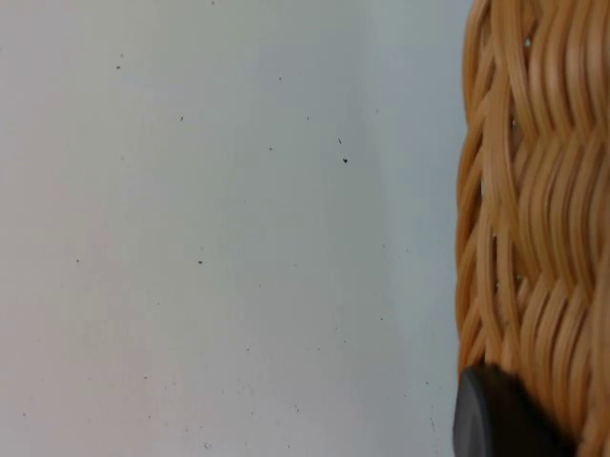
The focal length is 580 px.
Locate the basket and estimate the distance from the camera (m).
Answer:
(534, 220), 0.112 m

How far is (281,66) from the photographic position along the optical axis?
0.933ft

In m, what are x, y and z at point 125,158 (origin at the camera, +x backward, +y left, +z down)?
(-0.248, 0.077, -0.034)

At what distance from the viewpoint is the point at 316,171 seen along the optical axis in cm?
29.3

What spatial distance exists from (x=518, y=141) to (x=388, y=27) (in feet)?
0.735

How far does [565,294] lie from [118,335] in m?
0.186

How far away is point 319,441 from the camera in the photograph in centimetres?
28.8

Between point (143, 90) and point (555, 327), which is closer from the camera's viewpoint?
point (555, 327)

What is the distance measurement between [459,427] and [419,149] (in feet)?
0.760

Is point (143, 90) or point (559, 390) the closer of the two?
point (559, 390)

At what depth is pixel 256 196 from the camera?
0.905 ft

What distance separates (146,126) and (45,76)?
4.2 centimetres

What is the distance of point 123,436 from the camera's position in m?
0.243

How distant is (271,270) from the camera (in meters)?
0.278

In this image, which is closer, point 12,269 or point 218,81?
point 12,269

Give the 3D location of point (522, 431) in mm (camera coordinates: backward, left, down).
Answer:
(-85, -31, 28)

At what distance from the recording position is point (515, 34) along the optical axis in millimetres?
115

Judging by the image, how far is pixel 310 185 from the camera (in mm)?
290
